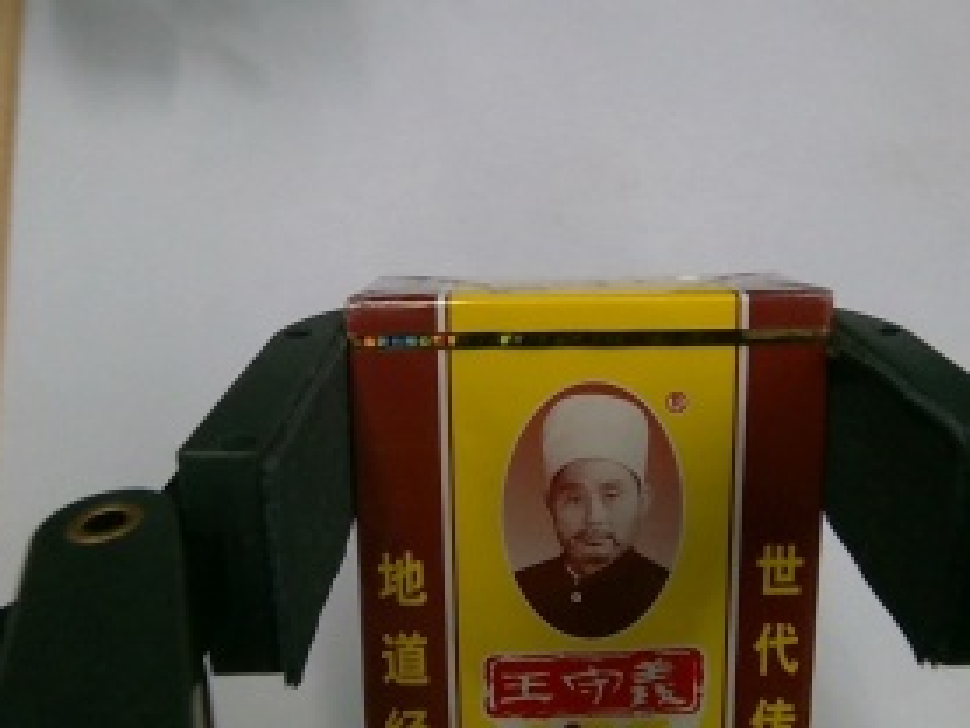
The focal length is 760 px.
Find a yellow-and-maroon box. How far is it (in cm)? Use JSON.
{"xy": [590, 418], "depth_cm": 8.7}
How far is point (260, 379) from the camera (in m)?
0.077
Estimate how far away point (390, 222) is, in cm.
22.9
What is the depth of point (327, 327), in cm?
8.9
